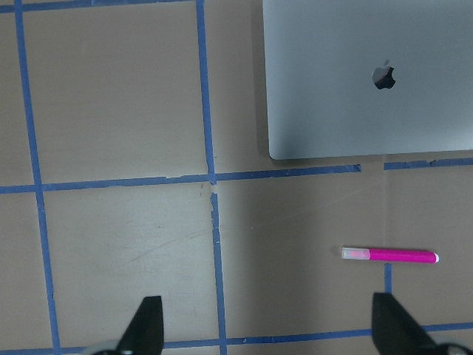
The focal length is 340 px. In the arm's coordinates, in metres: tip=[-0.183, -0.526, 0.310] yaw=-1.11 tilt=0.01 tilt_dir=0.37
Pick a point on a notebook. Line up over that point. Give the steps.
Notebook: pixel (355, 97)
Going straight down, the gripper lands at: (247, 198)
Offset right in the picture ≈ 0.144 m
Offset up in the picture ≈ 0.136 m
Picture right, in the arm's axes = (cos(yaw), sin(yaw)) = (cos(-1.11), sin(-1.11)) = (0.445, -0.896)
Picture up, in the arm's axes = (-sin(yaw), cos(yaw)) = (0.896, 0.445)
Move = offset right · picture right + offset up · picture up = 0.144 · (0.445, -0.896) + 0.136 · (0.896, 0.445) = (0.186, -0.069) m
Goal = tip + move = (-0.183, -0.526) + (0.186, -0.069) = (0.003, -0.595) m
Distance to move = √(0.186² + (-0.069)²) = 0.198 m
Lined up before the move (within 0.02 m)? 0.198 ≥ 0.02, so no
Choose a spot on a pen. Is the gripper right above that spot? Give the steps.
Pen: pixel (389, 256)
Going straight down, the gripper lands at: (247, 198)
Offset right in the picture ≈ 0.196 m
Offset up in the picture ≈ -0.080 m
Picture right, in the arm's axes = (cos(yaw), sin(yaw)) = (cos(-1.11), sin(-1.11)) = (0.445, -0.896)
Picture up, in the arm's axes = (-sin(yaw), cos(yaw)) = (0.896, 0.445)
Move = offset right · picture right + offset up · picture up = 0.196 · (0.445, -0.896) + (-0.080) · (0.896, 0.445) = (0.016, -0.211) m
Goal = tip + move = (-0.183, -0.526) + (0.016, -0.211) = (-0.167, -0.737) m
Distance to move = √(0.016² + (-0.211)²) = 0.212 m
Lined up (within 0.02 m)? 0.212 ≥ 0.02, so no
